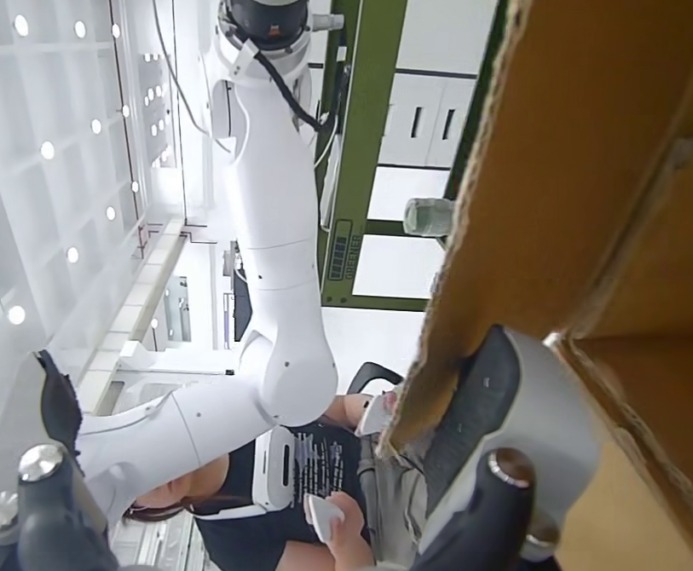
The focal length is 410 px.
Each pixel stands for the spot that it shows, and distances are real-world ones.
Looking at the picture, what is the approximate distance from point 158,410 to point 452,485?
398mm

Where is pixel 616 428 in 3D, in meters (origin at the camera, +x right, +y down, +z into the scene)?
(0.100, 0.053, 0.159)

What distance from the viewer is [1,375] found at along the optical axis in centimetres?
393.1

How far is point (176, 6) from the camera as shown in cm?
543.5

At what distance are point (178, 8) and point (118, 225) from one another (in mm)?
3265

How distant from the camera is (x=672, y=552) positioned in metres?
0.130

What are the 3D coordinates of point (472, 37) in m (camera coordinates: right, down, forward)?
(0.439, -0.887, 1.607)

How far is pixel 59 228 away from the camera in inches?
190.25

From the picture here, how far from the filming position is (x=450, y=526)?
0.067 metres

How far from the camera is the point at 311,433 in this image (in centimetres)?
84.5

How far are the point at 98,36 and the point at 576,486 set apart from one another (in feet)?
24.624

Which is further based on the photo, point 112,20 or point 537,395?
point 112,20

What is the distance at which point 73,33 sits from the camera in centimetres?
500.5

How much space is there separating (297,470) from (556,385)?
796mm

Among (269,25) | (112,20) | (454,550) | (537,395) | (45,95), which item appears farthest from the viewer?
(112,20)

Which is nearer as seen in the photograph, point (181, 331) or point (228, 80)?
point (228, 80)

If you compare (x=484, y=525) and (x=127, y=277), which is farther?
(x=127, y=277)

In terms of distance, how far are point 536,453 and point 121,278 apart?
7139 mm

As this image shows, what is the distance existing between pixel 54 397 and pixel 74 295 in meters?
6.473

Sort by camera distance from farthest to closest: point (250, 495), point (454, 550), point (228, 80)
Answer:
point (250, 495) > point (228, 80) > point (454, 550)

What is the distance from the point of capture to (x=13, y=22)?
395.8cm

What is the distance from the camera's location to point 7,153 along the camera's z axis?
3.964 meters

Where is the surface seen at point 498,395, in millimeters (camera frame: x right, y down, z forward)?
(30, 23, 87)
